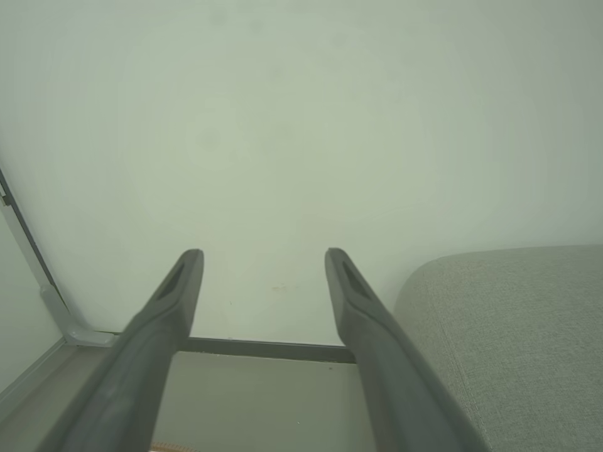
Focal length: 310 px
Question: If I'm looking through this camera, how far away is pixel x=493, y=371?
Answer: about 29.1 centimetres

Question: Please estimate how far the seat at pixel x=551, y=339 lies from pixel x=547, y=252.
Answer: about 20.0 centimetres

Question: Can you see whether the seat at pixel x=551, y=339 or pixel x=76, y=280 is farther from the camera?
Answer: pixel x=76, y=280

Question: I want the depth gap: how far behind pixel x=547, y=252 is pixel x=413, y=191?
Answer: about 9.6 centimetres

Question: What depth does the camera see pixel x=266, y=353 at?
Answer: about 76.7 centimetres

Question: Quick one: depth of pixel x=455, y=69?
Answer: about 46.9 centimetres

